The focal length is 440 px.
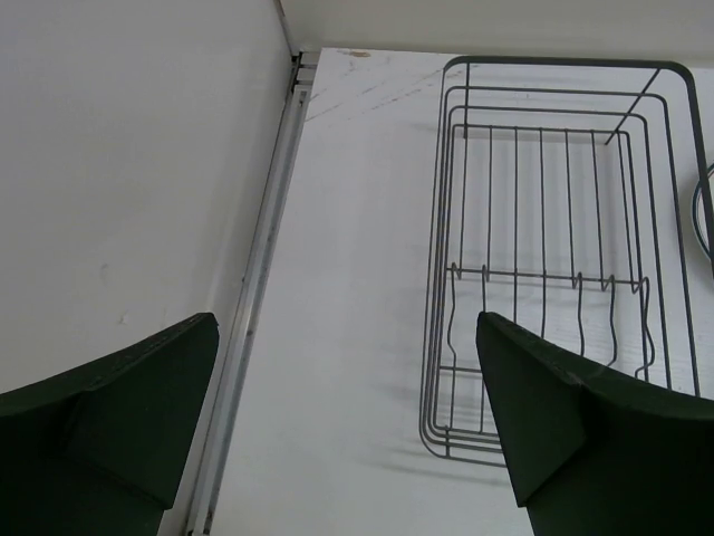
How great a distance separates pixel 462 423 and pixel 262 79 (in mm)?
477

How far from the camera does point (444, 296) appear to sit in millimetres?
490

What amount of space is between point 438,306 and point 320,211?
0.615ft

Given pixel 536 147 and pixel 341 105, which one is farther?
pixel 341 105

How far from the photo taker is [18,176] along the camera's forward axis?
0.242 m

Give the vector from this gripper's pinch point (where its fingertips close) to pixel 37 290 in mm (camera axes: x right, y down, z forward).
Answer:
(-191, -6, 114)

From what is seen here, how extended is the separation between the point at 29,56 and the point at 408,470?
0.448 metres

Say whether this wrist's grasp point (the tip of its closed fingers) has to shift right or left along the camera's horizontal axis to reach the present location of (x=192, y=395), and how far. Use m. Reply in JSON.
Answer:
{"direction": "left", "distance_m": 0.045}

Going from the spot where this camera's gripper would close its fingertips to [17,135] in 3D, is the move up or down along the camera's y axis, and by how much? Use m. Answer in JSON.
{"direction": "up", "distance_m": 0.093}

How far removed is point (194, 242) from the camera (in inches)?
17.34

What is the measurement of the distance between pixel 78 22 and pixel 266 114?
0.318 metres

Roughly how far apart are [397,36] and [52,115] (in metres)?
0.472

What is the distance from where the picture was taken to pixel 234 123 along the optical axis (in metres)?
0.496

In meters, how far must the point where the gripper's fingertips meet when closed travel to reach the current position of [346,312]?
0.355

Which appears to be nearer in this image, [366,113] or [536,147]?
[536,147]

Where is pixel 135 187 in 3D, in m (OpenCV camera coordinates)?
(-0.176, -0.068, 0.340)

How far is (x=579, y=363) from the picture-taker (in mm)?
94

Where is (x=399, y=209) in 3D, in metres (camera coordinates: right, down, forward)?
(0.049, -0.080, 0.537)

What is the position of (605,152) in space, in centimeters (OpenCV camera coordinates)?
(30.3, -15.1, 53.5)

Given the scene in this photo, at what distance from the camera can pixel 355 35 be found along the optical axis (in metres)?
0.606

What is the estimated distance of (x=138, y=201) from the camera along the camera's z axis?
1.138ft

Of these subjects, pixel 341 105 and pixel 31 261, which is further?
pixel 341 105

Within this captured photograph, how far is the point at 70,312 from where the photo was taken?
0.955 feet

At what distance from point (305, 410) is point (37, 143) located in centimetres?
34.0

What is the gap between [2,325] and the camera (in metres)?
0.244

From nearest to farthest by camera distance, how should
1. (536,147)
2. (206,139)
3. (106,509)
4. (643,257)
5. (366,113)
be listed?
(106,509), (206,139), (643,257), (536,147), (366,113)

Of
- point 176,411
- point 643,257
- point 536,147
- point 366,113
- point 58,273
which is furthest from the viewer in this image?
point 366,113
